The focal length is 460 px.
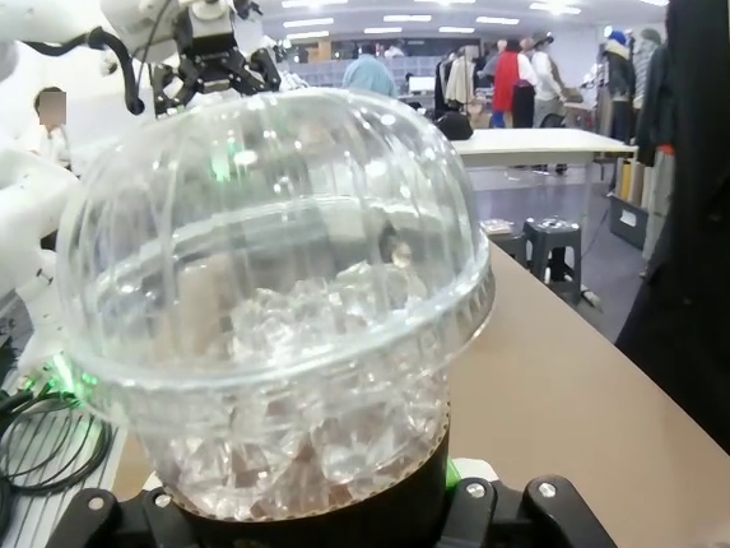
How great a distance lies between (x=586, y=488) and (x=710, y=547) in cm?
12.4

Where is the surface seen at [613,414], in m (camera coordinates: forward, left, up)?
(0.393, -0.242, -0.135)

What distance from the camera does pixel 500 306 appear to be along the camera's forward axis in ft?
2.109

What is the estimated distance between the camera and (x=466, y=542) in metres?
0.085

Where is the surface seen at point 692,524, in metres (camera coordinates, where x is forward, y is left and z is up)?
(0.254, -0.252, -0.189)

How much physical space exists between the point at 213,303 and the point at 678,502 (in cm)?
38.3

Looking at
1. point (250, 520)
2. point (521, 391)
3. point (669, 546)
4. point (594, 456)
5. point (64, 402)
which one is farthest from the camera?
point (64, 402)

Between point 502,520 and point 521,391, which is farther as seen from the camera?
point 521,391

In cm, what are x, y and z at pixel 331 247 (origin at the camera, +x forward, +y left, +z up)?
(8.5, 0.6, 0.5)

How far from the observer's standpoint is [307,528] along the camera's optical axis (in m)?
0.080

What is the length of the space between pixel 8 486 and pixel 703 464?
0.815 metres

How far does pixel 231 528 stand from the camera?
0.261 ft

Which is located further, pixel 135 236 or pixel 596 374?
pixel 596 374

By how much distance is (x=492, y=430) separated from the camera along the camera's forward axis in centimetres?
42.4

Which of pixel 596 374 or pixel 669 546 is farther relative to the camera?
pixel 596 374

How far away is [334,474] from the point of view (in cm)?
8.0

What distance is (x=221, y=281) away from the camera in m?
0.081

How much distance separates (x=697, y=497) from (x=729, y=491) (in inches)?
1.27

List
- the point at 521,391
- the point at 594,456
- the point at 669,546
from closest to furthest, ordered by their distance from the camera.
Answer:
the point at 669,546
the point at 594,456
the point at 521,391

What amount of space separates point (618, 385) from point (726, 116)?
31.1 cm

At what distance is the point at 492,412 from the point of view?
0.450 meters

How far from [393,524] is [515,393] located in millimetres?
419

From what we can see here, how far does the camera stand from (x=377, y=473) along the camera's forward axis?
0.083m
